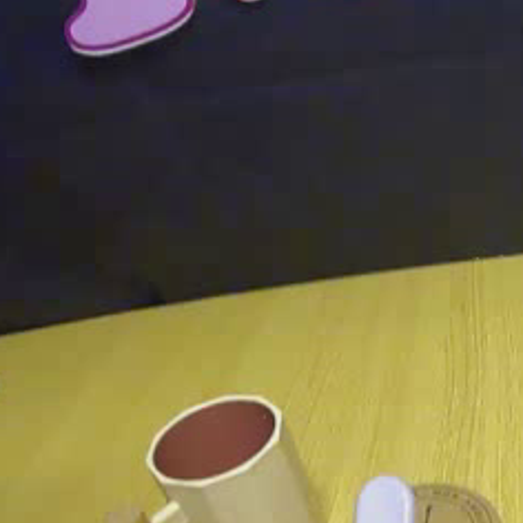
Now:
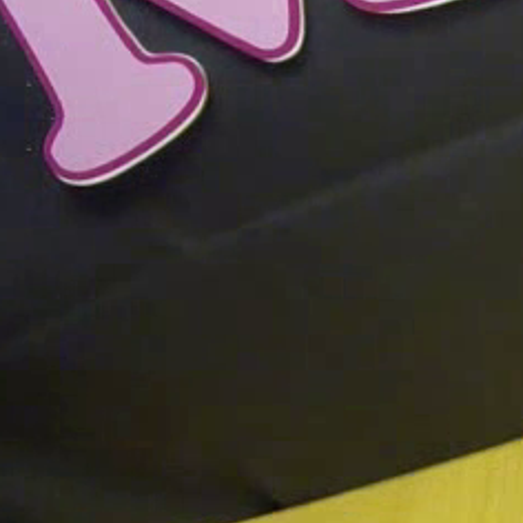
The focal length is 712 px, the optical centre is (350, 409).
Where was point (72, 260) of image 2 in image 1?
[57, 104]
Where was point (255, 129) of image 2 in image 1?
[220, 40]
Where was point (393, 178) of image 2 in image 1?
[301, 89]
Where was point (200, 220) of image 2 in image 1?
[162, 93]
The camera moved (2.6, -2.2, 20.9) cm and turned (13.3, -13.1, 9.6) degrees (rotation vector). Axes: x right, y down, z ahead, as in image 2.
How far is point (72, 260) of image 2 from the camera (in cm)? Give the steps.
Same point in image 1: (57, 104)
Lens distortion: too large to triangulate
Depth by eye ≈ 44.8 cm
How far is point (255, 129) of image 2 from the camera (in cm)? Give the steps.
Same point in image 1: (220, 40)
Lens distortion: too large to triangulate
Depth by eye ≈ 38.2 cm
